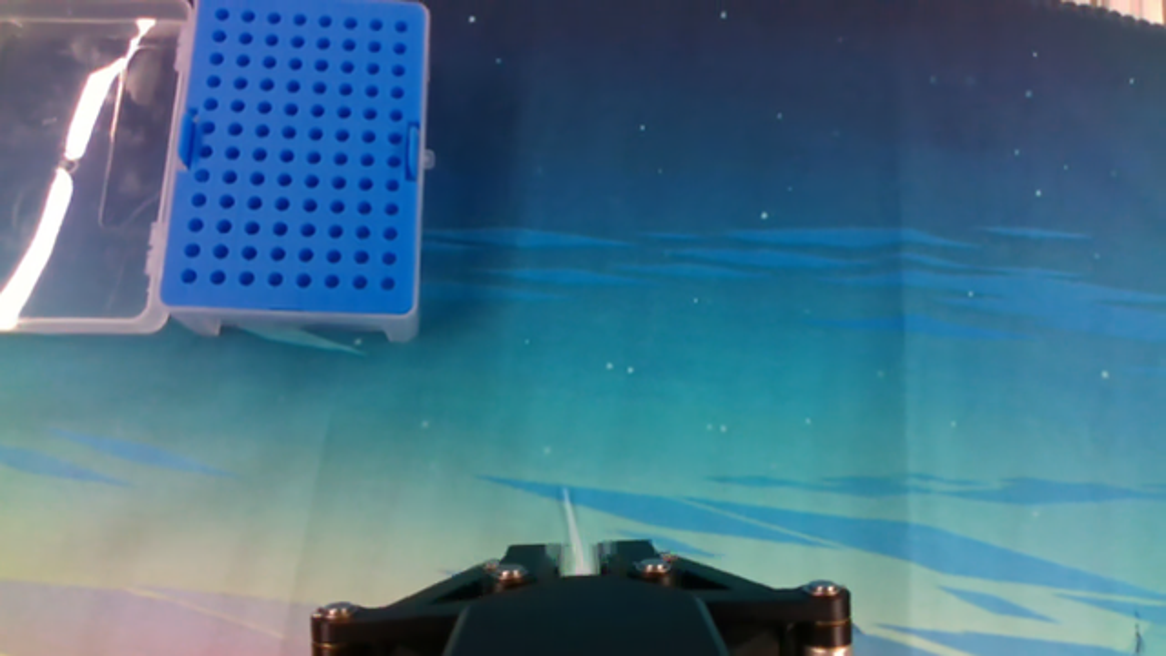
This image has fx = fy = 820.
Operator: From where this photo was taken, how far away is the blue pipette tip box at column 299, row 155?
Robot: 287 mm
